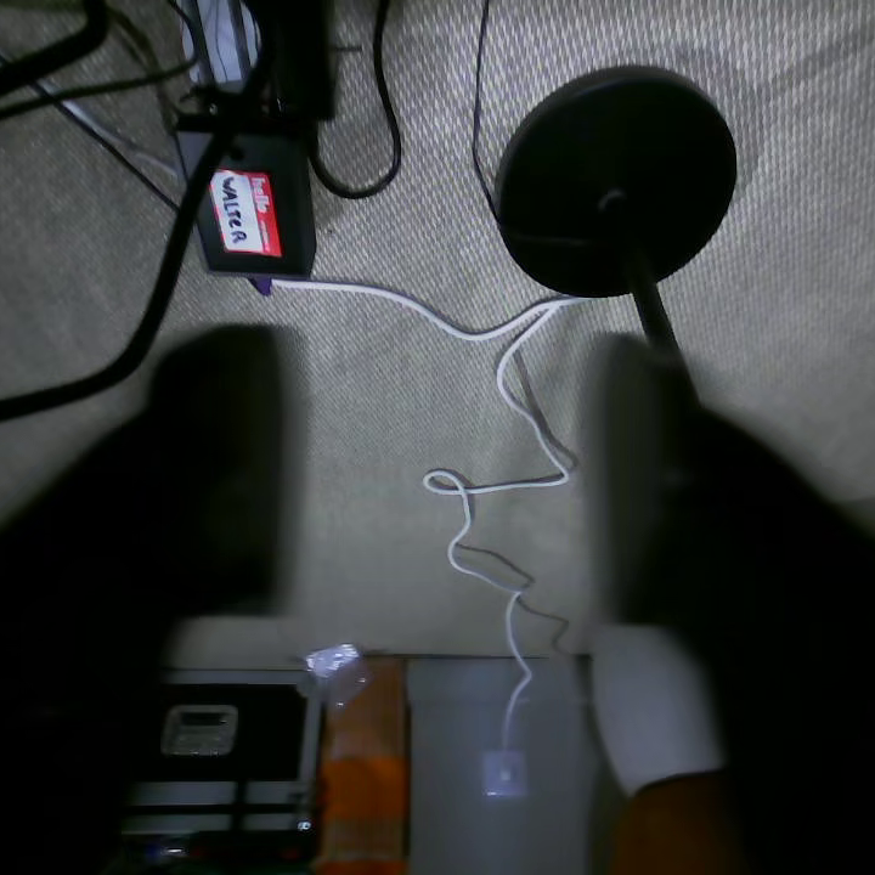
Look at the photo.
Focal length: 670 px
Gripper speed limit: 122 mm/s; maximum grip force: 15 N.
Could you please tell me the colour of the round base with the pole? The round base is black.
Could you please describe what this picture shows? Two dark gripper fingers frame a woven, light-coloured surface with a black box bearing a name sticker, a round black base with a pole, several cables, and a few items along the lower edge.
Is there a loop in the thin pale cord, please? Yes, the thin pale cord makes a small loop.
I'm curious how wide the labelled black box seen at <250, 212> is. A rough figure will do. Roughly 4 inches.
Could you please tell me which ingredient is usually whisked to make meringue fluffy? Egg whites
What depth would a depth sensor at the camera report for the labelled black box seen at <250, 212>? A rough figure will do. About 23 inches from the camera.
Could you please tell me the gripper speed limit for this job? 122 mm/s
